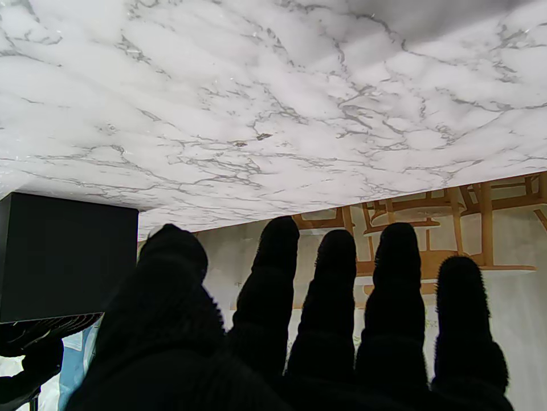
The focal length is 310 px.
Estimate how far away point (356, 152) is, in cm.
29.5
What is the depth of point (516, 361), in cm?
53.3
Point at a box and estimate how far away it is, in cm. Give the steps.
Pixel: (59, 243)
Endpoints: (52, 317), (64, 200)
Apparent size = √((64 - 52)² + (317 - 200)²) = 118 px
Physical size ≈ 14.3 cm
Distance = focal length × physical size / apparent size = 310 × 14.3 / 118 = 37.6 cm
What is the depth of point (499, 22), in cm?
14.5
